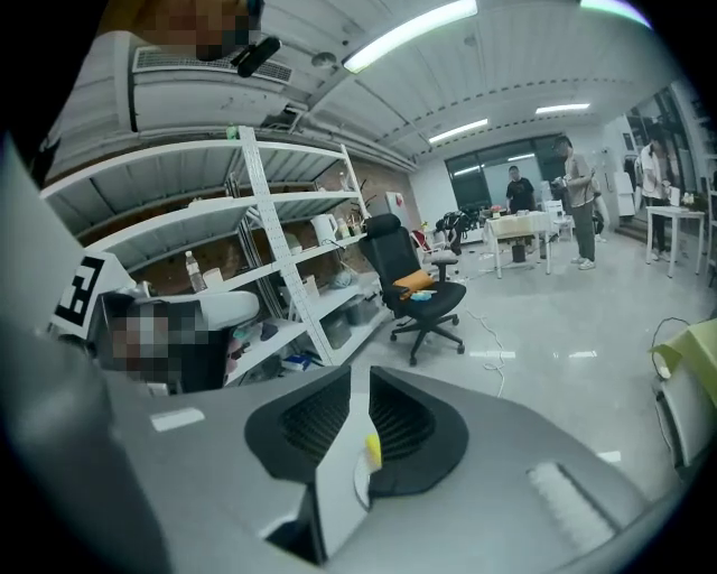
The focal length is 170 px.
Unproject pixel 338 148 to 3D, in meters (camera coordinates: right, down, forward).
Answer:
(-0.333, -2.044, 2.130)

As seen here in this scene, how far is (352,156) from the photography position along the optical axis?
252.5 centimetres

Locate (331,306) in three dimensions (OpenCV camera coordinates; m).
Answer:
(-0.219, 0.162, 1.215)

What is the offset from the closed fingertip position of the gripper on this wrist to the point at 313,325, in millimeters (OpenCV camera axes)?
(-308, 218, 965)

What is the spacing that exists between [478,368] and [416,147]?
4.394 metres

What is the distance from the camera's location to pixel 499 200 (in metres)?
3.069

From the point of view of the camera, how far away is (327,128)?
1.596m

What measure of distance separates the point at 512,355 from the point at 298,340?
175.2cm

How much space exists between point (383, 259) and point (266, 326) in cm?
99.8

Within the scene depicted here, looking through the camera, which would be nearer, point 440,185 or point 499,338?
point 499,338

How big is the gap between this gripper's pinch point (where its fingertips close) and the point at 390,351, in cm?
139.7

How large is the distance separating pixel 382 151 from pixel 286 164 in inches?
90.27

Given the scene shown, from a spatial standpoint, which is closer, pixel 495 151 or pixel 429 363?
pixel 429 363

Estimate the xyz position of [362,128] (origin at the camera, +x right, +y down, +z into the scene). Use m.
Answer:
(0.022, -2.599, 2.222)

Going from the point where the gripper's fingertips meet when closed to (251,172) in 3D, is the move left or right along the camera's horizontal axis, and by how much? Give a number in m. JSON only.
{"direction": "left", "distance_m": 0.641}

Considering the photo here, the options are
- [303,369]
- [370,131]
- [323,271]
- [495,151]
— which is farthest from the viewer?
[495,151]

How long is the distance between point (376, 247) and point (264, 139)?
72.07 inches

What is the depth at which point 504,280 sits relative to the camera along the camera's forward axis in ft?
5.612

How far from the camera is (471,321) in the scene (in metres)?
1.343

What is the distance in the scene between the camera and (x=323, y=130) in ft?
5.600

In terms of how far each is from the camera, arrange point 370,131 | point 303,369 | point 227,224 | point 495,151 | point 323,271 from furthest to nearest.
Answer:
point 495,151, point 370,131, point 323,271, point 303,369, point 227,224

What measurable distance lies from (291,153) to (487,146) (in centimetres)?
443.3

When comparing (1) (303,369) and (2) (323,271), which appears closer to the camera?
(1) (303,369)

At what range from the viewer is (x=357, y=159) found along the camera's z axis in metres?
2.628

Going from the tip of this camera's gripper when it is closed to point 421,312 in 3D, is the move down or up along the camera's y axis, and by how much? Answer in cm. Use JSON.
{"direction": "down", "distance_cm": 12.0}

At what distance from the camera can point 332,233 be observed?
1.378m

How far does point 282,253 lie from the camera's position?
0.947 m
